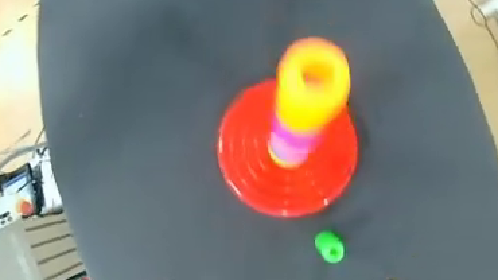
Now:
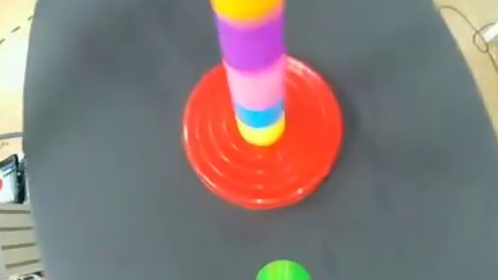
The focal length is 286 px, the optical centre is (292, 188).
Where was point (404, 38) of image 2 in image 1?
[410, 47]
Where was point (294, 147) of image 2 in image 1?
[317, 163]
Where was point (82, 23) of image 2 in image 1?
[90, 41]
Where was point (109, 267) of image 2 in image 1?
[155, 275]
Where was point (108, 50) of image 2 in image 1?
[124, 70]
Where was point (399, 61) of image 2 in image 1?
[405, 71]
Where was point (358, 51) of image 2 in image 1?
[368, 64]
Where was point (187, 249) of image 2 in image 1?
[228, 254]
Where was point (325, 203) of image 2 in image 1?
[344, 207]
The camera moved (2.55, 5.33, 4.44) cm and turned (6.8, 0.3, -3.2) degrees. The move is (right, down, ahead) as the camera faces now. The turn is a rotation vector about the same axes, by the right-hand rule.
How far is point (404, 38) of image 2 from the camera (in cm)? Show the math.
In image 1: (410, 47)
Lens distortion: too large to triangulate
Estimated depth ~ 32.5 cm
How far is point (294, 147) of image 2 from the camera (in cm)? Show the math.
In image 1: (317, 163)
Lens distortion: small
Corrected for the turn = (317, 163) rotated by (-6.8, -0.3, 3.2) degrees = (316, 198)
Shift in y = 198 - 147 = 51 px
Pixels from centre = 198 - 188 = 10 px
Depth = (focal length * move down - pixels from centre * move ahead) / shift = (286 * 5.33 - 10 * 4.44) / 51 = (1524.38 - 44.4) / 51 = 1479.98 / 51 = 29.0 cm
